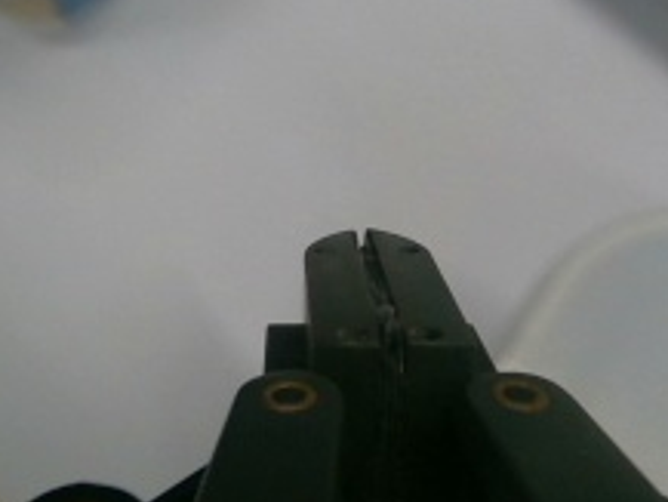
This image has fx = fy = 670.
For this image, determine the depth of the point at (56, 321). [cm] 17.0
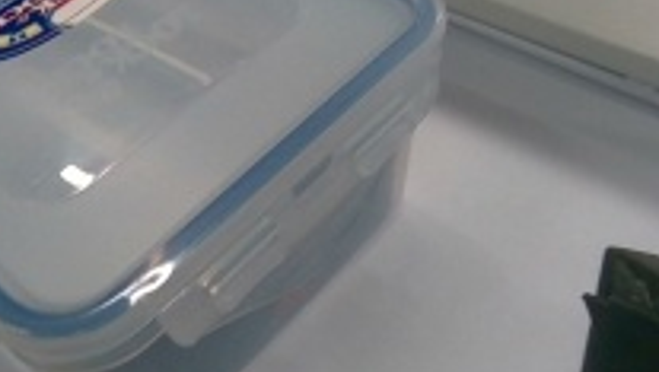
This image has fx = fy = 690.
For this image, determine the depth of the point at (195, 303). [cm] 13.2
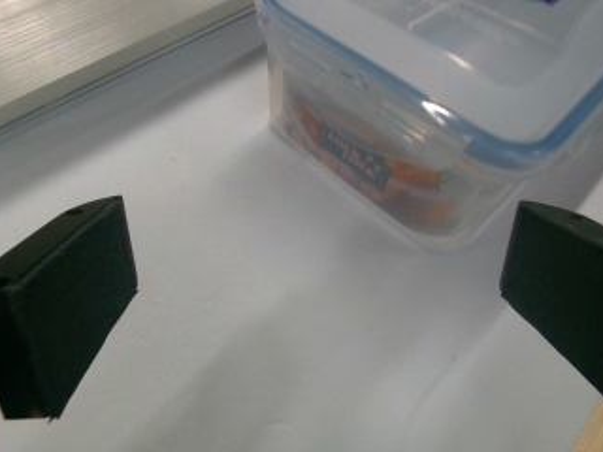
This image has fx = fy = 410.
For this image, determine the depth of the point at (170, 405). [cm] 13.5
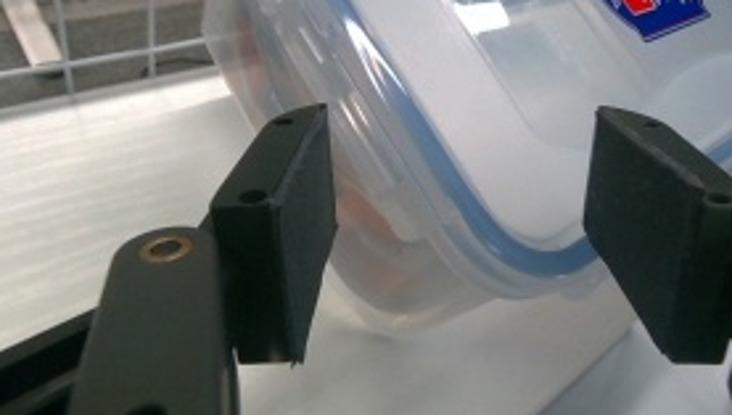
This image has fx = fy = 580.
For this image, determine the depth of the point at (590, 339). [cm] 39.3
